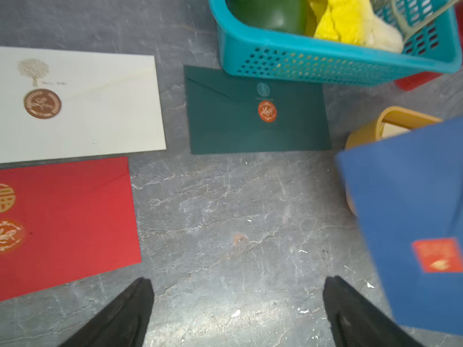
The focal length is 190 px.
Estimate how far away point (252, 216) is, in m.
0.257
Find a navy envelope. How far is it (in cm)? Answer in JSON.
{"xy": [431, 182], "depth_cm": 16.8}
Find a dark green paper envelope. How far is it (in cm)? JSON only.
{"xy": [228, 128], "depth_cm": 25.9}
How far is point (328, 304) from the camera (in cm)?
9.2
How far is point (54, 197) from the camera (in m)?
0.192
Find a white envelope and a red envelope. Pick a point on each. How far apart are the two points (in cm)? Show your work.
White envelope: at (101, 99), depth ≈ 21.5 cm
Red envelope: at (49, 229), depth ≈ 18.8 cm
Gap across the image ≈ 13.2 cm
Depth gap = 21.5 - 18.8 = 2.7 cm
Distance = sqrt(gap across the image^2 + depth gap^2) = sqrt(13.2^2 + 2.7^2) = 13.5 cm
